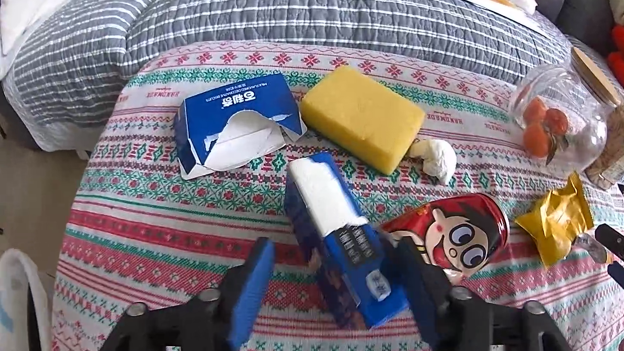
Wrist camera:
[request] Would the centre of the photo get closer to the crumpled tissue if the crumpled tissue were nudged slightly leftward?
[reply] Yes
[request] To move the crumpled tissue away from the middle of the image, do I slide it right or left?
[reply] Right
